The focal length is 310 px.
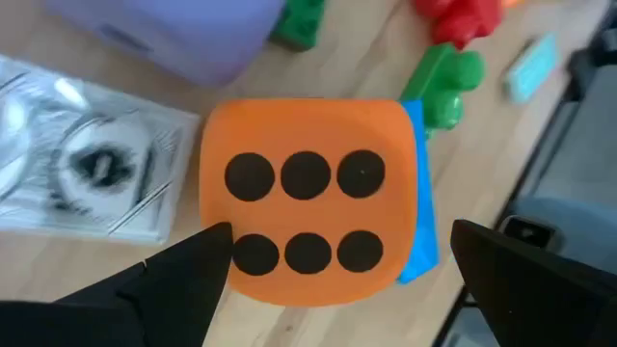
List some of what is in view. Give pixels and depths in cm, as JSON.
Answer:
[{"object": "picture card", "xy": [87, 165], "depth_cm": 13.3}, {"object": "orange die", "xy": [308, 197], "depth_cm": 10.8}]

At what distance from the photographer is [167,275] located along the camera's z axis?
0.068m

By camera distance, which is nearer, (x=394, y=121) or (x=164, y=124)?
(x=394, y=121)

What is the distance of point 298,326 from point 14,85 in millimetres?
207

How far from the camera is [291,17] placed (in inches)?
6.28

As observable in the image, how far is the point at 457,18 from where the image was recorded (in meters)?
0.211

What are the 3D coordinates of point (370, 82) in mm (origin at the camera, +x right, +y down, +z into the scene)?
(41, -65, 215)

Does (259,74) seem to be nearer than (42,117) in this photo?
No

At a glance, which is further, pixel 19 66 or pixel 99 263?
pixel 99 263

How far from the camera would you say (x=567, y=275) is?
65 millimetres

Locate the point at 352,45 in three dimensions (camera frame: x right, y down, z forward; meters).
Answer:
(0.027, -0.086, 0.204)

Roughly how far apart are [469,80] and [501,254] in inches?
6.39

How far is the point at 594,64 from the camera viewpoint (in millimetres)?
354

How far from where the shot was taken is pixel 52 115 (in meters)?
0.124

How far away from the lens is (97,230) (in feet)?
0.458

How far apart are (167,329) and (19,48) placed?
13.9cm

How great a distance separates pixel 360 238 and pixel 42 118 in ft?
0.436

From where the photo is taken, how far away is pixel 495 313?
85 mm
